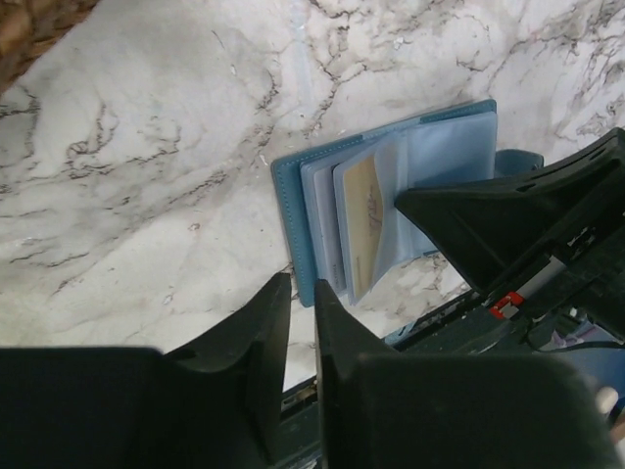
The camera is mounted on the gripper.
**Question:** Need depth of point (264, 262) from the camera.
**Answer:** approx. 232 mm

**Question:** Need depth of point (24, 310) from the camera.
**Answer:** approx. 178 mm

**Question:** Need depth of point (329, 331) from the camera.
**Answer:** approx. 89 mm

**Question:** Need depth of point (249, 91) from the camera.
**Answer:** approx. 190 mm

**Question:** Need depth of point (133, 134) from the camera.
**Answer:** approx. 173 mm

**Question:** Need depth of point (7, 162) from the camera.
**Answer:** approx. 155 mm

